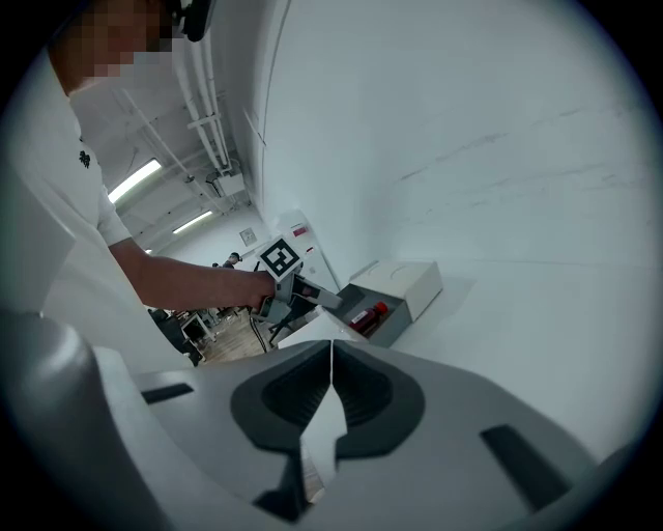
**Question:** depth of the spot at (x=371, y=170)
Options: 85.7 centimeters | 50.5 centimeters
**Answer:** 50.5 centimeters

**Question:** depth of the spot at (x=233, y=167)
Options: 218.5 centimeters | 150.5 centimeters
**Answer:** 218.5 centimeters

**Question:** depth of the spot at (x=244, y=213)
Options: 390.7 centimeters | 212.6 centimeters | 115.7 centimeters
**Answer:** 390.7 centimeters

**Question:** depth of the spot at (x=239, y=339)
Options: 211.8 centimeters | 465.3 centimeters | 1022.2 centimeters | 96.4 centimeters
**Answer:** 211.8 centimeters

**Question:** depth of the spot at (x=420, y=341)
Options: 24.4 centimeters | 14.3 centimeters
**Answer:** 24.4 centimeters

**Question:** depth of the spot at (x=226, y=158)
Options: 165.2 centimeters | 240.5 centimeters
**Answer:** 165.2 centimeters

